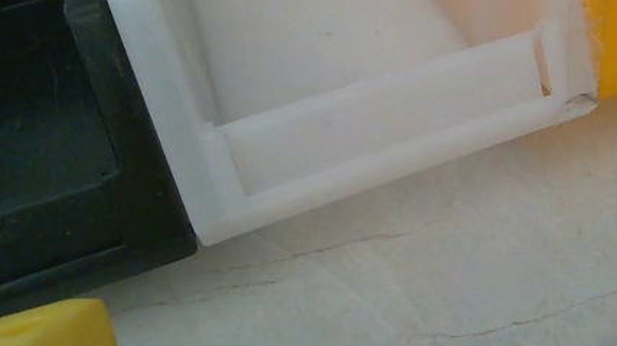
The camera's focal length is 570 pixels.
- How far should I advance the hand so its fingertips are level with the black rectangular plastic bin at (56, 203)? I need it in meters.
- Still 0.046 m.
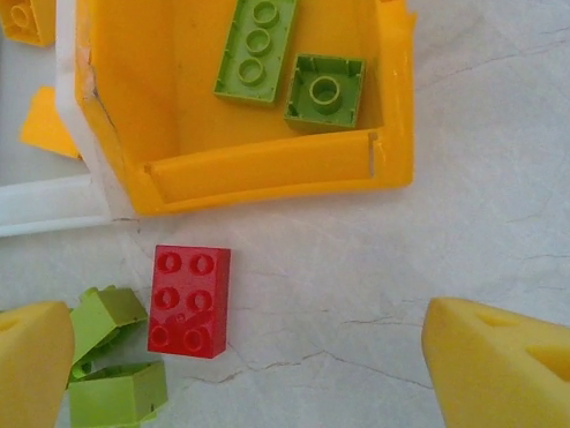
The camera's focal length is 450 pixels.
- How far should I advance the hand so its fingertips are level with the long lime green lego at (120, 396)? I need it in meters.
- Still 0.058 m.
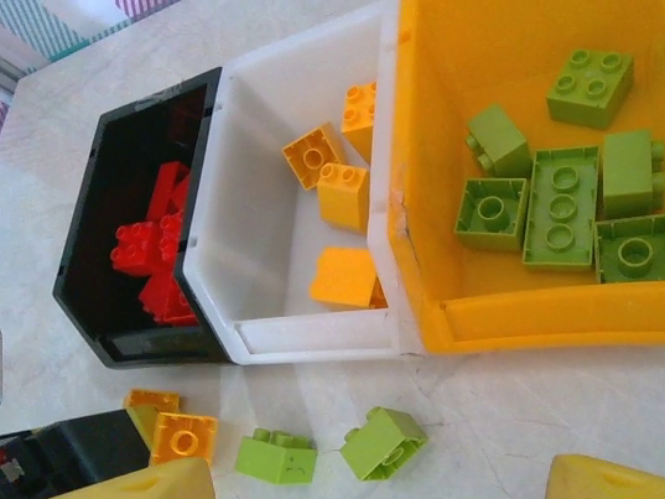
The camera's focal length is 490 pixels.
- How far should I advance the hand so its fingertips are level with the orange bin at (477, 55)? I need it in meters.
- Still 0.229 m.
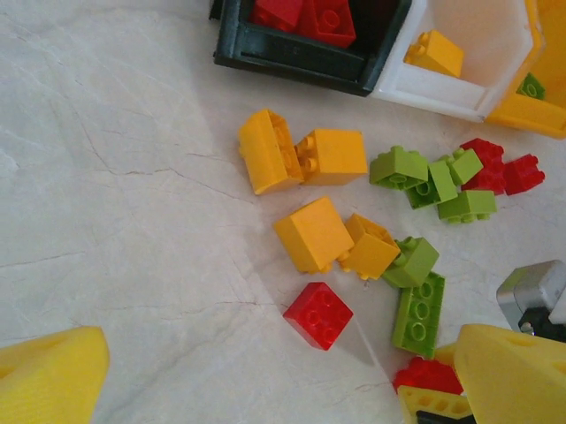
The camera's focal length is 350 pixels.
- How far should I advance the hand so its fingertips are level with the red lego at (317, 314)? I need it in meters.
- Still 0.099 m.
